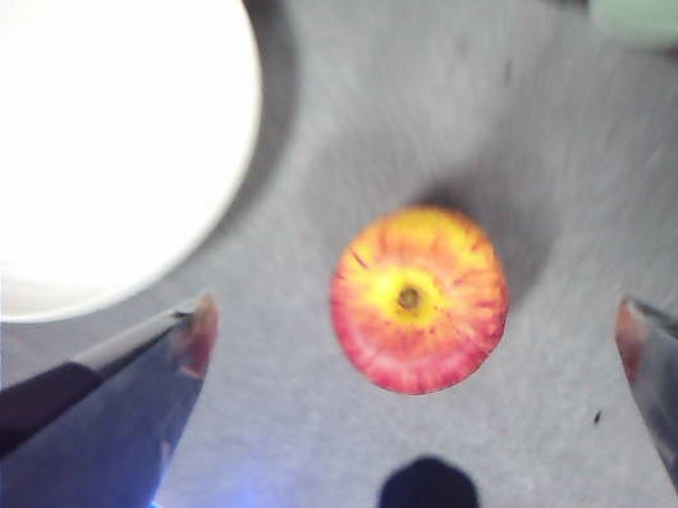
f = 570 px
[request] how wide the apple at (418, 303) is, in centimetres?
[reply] Around 7 centimetres
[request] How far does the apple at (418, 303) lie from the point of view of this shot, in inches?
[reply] Around 8 inches
